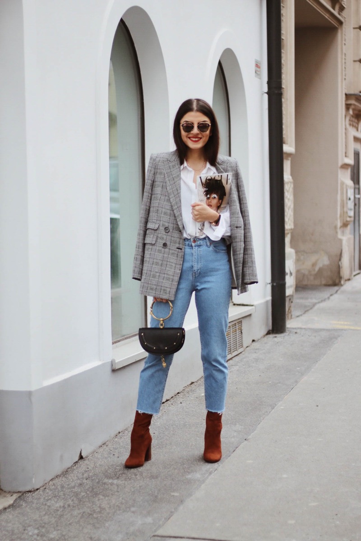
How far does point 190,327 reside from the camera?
5578 mm

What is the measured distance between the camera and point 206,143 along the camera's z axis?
145 inches

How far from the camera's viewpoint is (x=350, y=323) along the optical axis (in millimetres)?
8500

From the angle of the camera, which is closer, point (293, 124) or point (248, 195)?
point (248, 195)

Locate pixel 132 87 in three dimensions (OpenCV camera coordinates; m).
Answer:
(-0.35, -1.33, 5.23)

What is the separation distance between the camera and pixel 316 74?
12.4 meters

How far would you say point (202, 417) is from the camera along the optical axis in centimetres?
462

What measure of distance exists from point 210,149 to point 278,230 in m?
4.22

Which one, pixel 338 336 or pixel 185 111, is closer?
pixel 185 111

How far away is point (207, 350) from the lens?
3738 mm

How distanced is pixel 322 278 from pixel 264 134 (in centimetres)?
508

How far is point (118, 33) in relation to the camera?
5008mm

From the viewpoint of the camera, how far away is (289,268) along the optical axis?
28.1ft

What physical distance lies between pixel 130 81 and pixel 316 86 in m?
7.88

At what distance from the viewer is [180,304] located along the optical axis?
12.1 ft

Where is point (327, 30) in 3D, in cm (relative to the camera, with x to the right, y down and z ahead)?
(252, -410, 1232)

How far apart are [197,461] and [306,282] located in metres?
9.04

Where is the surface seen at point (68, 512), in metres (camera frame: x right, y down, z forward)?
(-0.49, 1.05, 3.13)

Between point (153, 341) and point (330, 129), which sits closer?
point (153, 341)

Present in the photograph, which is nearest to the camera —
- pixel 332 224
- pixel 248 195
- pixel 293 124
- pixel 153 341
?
pixel 153 341

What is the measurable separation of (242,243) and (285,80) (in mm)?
5688

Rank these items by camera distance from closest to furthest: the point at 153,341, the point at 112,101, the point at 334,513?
the point at 334,513 < the point at 153,341 < the point at 112,101

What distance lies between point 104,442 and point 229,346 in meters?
2.59
